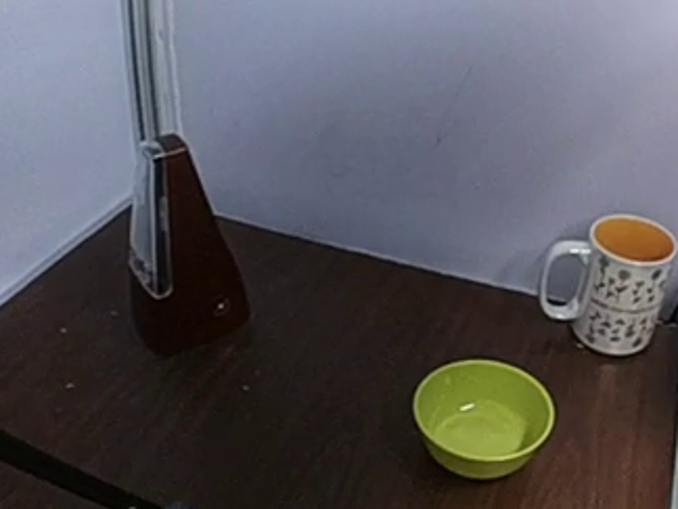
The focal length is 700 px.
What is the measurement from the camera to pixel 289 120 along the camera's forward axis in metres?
0.868

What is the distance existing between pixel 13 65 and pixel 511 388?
621mm

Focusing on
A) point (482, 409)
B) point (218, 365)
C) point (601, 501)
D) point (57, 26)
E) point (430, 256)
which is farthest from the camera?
point (430, 256)

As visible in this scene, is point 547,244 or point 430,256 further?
point 430,256

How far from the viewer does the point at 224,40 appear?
0.854 m

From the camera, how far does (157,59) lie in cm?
90.0

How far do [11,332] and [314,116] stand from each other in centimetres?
43.4

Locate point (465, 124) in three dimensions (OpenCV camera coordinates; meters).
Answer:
(0.140, -0.144, 0.764)

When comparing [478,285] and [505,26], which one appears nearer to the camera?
[505,26]

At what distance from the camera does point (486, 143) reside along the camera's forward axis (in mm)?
763

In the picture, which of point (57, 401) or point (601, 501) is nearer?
point (601, 501)

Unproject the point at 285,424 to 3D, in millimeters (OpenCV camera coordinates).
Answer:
(-49, 149, 612)

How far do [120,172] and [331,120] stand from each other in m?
0.313

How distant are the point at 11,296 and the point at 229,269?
0.281m

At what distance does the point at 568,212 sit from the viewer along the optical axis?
760 mm

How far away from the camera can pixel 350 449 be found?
586 mm

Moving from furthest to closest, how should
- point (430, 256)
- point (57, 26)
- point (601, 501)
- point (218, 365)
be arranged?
1. point (430, 256)
2. point (57, 26)
3. point (218, 365)
4. point (601, 501)

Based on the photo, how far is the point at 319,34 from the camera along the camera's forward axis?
2.589ft

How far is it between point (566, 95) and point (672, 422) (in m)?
0.350

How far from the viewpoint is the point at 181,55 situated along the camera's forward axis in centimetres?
89.8

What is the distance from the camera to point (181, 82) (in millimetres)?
917

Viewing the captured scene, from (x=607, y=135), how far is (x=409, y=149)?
23.2cm

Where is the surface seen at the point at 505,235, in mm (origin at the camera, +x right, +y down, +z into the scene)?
(195, -21, 812)
